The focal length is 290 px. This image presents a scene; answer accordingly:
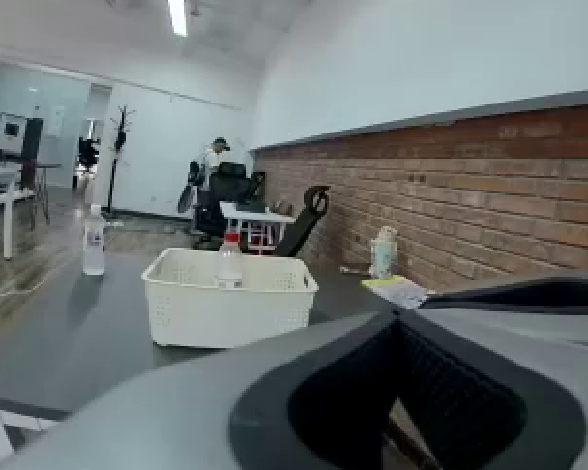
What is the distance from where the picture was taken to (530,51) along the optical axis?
0.491 meters

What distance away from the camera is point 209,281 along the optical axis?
857 millimetres

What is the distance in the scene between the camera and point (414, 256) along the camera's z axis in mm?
1153

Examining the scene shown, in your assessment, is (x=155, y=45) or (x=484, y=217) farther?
(x=155, y=45)

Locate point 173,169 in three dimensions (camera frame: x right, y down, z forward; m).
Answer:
(-2.150, -1.069, 5.189)

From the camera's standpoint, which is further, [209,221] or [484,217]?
[209,221]

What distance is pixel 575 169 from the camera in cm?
51.1

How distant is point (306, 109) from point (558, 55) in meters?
1.999

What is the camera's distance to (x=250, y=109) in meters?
5.252

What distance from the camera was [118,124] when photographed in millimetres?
4729

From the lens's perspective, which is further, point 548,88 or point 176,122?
point 176,122

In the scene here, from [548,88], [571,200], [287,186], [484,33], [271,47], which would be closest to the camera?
[548,88]

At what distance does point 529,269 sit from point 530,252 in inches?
2.03

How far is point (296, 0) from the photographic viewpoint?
283.9 centimetres

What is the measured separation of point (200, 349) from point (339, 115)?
1.424 meters

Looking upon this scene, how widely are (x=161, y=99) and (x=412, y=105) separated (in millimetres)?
5103

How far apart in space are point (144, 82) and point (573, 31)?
228.98 inches

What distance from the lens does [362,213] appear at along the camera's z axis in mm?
1571

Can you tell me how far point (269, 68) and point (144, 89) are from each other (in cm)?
223.2

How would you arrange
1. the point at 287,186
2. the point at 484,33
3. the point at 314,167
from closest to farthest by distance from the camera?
the point at 484,33, the point at 314,167, the point at 287,186

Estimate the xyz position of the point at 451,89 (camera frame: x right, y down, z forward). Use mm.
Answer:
(500, -472, 781)

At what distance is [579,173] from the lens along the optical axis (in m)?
0.502

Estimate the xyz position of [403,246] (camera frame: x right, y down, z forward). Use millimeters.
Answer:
(464, 62, 1225)
